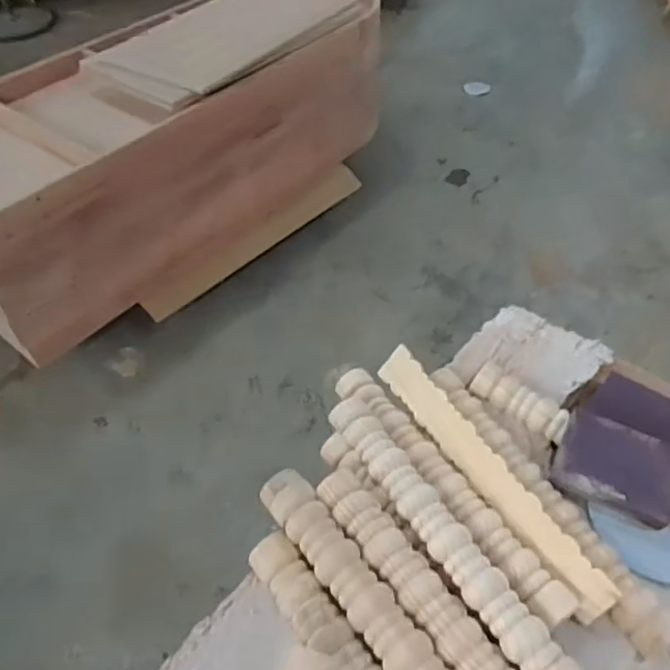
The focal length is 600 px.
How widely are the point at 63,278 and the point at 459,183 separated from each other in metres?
1.235

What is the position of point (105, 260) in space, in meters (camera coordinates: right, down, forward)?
(-0.490, -0.158, 1.281)

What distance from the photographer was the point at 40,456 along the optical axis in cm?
108.5

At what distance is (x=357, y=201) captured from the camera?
5.924ft

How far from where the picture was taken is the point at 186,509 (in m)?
1.178

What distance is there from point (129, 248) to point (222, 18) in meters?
0.714

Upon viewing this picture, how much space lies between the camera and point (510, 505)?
1.650ft

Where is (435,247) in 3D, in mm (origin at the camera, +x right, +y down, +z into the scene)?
(289, -253, 1737)

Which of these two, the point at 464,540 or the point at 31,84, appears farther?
the point at 31,84

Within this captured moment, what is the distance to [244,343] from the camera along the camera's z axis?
141.4 centimetres

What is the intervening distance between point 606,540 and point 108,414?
3.342 ft

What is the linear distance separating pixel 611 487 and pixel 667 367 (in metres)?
1.002

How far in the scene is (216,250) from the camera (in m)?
1.512

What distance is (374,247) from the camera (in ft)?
5.605

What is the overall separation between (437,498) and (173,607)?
811 millimetres

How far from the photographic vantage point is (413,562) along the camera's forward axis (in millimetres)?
462

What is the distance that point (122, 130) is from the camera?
53.30 inches

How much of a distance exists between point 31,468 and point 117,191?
2.000ft

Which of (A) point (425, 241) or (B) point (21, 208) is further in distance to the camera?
(A) point (425, 241)

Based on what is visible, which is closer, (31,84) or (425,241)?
(31,84)

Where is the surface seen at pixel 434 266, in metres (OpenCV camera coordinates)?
(0.280, -0.195, 1.701)

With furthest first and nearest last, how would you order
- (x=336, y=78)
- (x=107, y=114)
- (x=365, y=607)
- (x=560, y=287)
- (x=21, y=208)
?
(x=336, y=78), (x=560, y=287), (x=107, y=114), (x=21, y=208), (x=365, y=607)

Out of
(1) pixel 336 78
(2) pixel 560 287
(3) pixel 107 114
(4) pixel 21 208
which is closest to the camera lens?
(4) pixel 21 208
